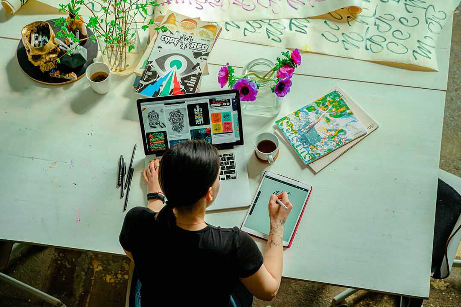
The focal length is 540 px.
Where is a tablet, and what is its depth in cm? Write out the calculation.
Position in the image: (261, 206)
Opposite edges: (253, 235), (297, 180)
Size in the image = sqrt((297 - 253)^2 + (235 - 180)^2) = 70 px
Physical size ≈ 23.9 cm
Distance from the camera = focal length * physical size / size in the image = 540 * 23.9 / 70 = 184.4 cm
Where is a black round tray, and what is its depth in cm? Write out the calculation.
Position in the image: (59, 67)
Opposite edges: (21, 68), (97, 54)
Size in the image = sqrt((97 - 21)^2 + (68 - 54)^2) = 77 px
Physical size ≈ 29.5 cm
Distance from the camera = focal length * physical size / size in the image = 540 * 29.5 / 77 = 206.9 cm
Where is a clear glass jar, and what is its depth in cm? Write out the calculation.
Position in the image: (264, 91)
Opposite edges: (258, 58), (264, 115)
Size in the image = sqrt((264 - 258)^2 + (115 - 58)^2) = 57 px
Physical size ≈ 21.2 cm
Distance from the camera = focal length * physical size / size in the image = 540 * 21.2 / 57 = 200.8 cm
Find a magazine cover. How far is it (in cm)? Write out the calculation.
Position in the image: (321, 126)
Opposite edges: (287, 139), (353, 114)
Size in the image = sqrt((353 - 287)^2 + (139 - 114)^2) = 71 px
Physical size ≈ 25.8 cm
Distance from the camera = focal length * physical size / size in the image = 540 * 25.8 / 71 = 196.2 cm
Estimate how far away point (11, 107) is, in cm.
198.2
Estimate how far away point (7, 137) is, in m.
1.935
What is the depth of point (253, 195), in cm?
185.6
